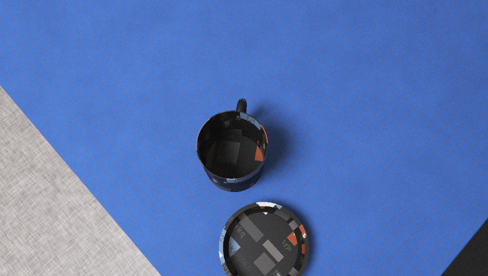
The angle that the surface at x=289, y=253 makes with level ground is 0 degrees.
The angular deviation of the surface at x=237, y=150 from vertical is 90 degrees.
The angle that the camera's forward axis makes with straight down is 17 degrees.
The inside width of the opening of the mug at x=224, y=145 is 7.9cm.
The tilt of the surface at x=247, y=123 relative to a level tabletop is 90 degrees.
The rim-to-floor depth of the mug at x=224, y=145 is 9.0cm.
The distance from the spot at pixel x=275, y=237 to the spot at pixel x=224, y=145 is 14.0cm.
